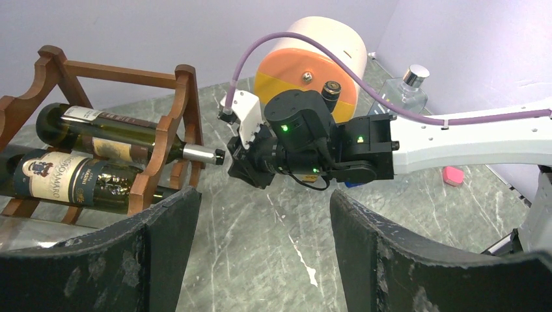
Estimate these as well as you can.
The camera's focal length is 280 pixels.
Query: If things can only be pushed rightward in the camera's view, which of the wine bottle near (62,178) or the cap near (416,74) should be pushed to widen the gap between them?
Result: the cap
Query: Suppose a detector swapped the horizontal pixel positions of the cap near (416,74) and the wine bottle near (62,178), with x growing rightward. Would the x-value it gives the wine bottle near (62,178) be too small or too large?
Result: too large
